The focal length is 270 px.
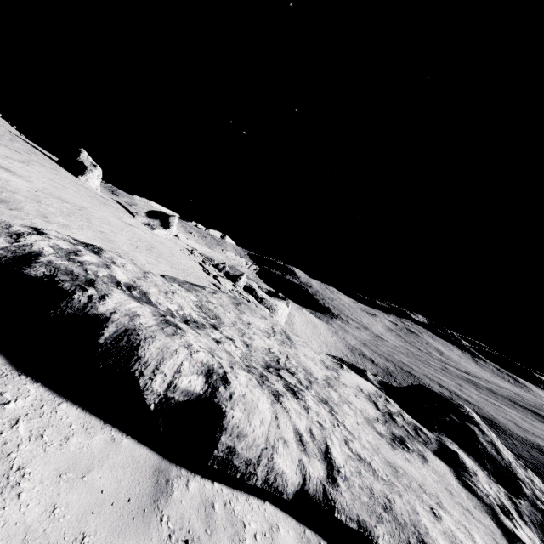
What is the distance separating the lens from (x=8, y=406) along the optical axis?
3.05 m

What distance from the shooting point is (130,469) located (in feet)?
11.0

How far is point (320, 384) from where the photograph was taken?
9633 mm

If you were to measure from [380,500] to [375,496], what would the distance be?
13 centimetres

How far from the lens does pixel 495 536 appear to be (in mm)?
7332

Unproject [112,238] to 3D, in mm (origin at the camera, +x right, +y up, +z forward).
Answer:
(-6729, 1418, 11484)

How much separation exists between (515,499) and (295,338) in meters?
9.78

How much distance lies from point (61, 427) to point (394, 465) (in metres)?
7.94

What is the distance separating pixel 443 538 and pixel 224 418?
18.4ft

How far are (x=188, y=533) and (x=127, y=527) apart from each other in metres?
0.73

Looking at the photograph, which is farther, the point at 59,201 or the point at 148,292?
the point at 59,201

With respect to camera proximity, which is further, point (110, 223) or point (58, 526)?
point (110, 223)

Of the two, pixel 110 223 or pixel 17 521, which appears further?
pixel 110 223

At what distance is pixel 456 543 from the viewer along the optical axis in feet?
19.0

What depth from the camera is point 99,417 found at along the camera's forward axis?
3688mm

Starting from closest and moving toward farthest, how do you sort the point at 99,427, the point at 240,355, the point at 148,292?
the point at 99,427 → the point at 148,292 → the point at 240,355

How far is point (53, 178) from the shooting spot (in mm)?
13656

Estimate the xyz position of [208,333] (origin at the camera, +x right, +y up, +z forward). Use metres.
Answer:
(-1.63, -1.59, 7.02)

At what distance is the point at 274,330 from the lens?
12664 mm

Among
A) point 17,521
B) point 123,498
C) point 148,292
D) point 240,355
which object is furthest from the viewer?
point 240,355

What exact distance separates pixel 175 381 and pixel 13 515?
2.09 meters

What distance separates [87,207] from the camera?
1327 cm

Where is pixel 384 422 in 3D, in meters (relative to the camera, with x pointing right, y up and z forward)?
(4.16, -5.55, 10.05)
